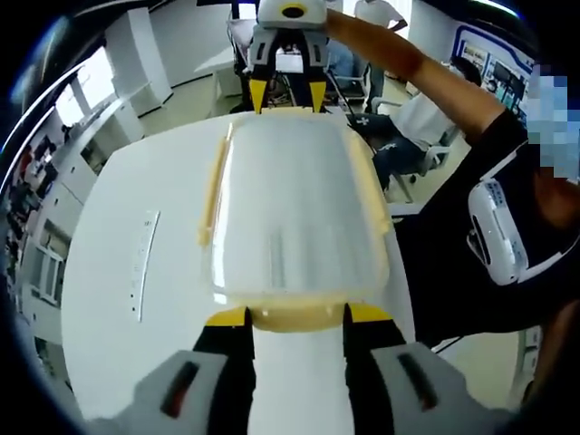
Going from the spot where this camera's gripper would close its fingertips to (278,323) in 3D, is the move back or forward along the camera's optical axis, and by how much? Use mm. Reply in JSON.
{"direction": "back", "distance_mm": 19}

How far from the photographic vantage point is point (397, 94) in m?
2.507

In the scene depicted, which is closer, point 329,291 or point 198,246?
point 329,291

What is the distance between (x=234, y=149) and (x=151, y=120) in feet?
12.292

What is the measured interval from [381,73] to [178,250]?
7.779 feet

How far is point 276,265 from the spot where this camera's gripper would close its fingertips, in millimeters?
20

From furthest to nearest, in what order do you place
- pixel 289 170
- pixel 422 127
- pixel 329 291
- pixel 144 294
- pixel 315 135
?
pixel 422 127 > pixel 144 294 > pixel 315 135 > pixel 289 170 > pixel 329 291

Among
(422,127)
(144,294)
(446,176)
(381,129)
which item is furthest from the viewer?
(446,176)

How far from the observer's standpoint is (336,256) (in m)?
0.138

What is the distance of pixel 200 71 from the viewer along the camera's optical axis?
1392 millimetres

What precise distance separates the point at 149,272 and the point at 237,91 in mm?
2848

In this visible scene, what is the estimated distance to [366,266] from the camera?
0.135 meters

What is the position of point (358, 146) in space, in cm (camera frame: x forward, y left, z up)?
(17.8, -6.5, 7.2)

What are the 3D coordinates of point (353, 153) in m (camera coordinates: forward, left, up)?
(0.180, -0.060, 0.065)

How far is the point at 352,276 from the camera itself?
0.427 ft

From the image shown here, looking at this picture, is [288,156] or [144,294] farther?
[144,294]

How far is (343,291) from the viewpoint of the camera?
0.403 feet

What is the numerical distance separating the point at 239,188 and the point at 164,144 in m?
0.690

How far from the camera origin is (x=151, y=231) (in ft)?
1.284

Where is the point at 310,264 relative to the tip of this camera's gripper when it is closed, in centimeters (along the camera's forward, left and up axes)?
(0.9, -1.4, 1.7)

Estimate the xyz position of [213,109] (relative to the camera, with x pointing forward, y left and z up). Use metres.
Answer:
(1.874, 0.972, 1.291)

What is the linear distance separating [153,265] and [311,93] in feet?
1.515

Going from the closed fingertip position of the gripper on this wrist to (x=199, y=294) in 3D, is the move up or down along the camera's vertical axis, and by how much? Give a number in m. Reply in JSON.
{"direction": "down", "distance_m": 0.100}

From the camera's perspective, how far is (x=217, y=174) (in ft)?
0.538

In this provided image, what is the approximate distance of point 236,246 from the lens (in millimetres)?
138

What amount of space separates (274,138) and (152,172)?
57.1 centimetres

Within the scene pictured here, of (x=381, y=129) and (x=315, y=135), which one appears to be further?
(x=381, y=129)
